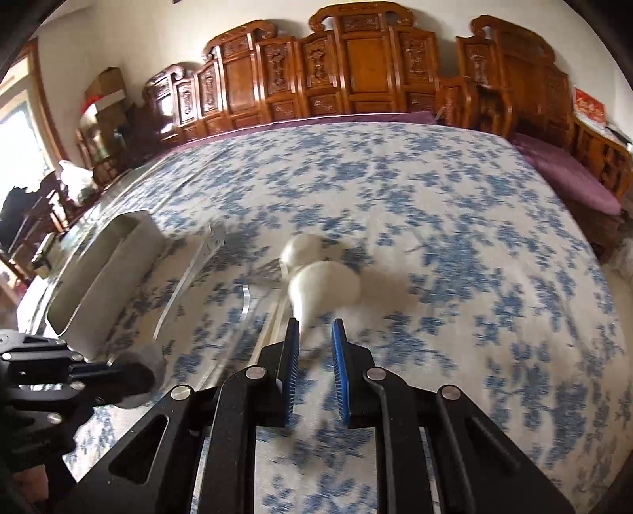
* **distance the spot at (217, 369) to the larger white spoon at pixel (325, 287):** 10.4 centimeters
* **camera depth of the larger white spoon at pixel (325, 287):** 16.8 centimeters
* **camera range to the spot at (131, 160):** 131.4 centimeters
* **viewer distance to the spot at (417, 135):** 41.6 centimeters
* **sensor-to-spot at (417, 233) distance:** 22.7 centimeters
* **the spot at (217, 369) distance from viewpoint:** 16.4 centimeters
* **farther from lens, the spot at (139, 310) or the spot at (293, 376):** The spot at (139, 310)
